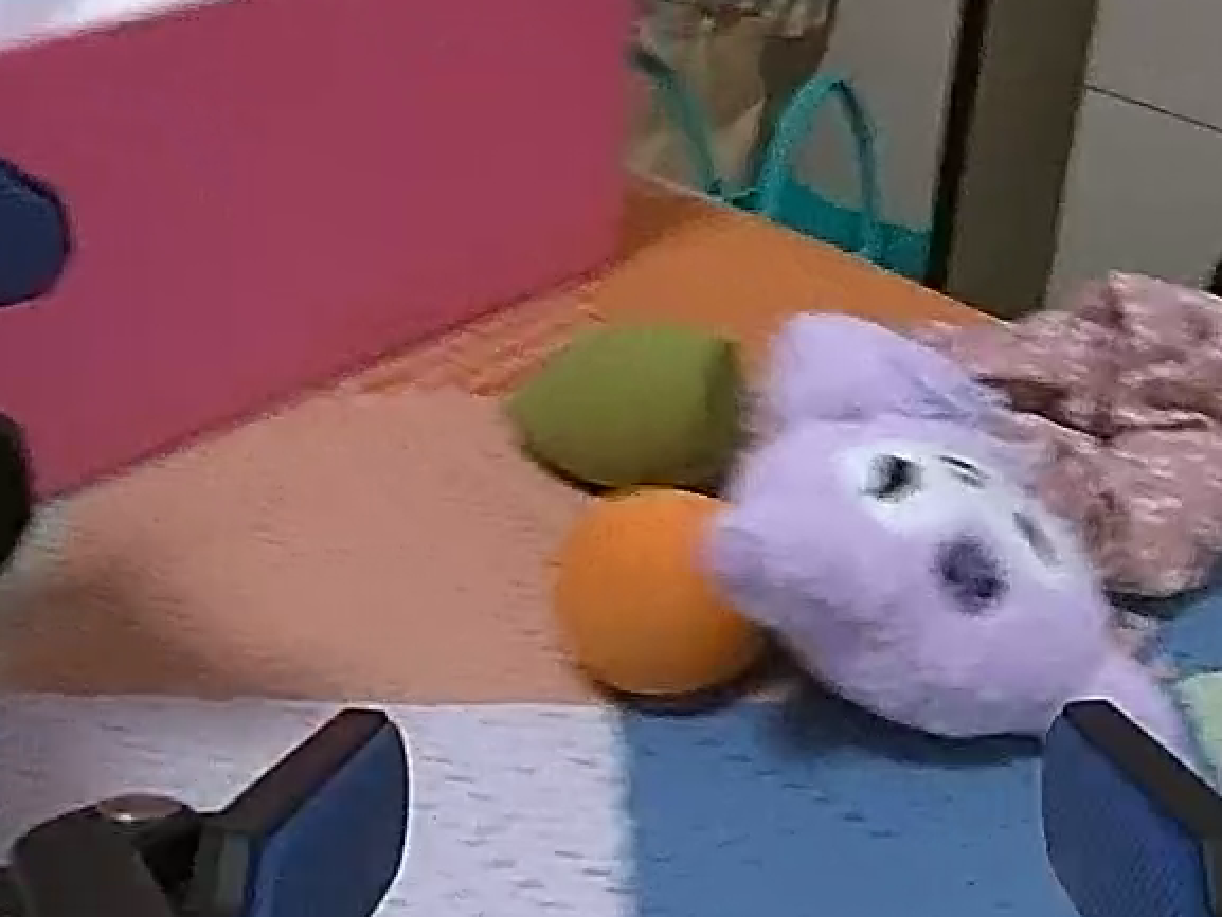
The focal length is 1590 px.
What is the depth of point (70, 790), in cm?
26.5
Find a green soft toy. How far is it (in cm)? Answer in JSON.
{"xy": [634, 403], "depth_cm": 35.5}
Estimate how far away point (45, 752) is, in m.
0.273
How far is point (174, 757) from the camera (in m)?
0.277
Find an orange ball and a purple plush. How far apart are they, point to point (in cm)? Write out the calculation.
Orange ball: at (655, 596), depth ≈ 29.3 cm
Purple plush: at (935, 574), depth ≈ 28.0 cm
Difference across the image ≈ 5.0 cm
Depth difference = 29.3 - 28.0 = 1.3 cm
Total distance = √(difference across the image² + depth difference²) = √(5.0² + 1.3²) = 5.2 cm
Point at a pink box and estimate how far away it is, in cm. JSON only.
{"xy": [229, 172], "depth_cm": 34.2}
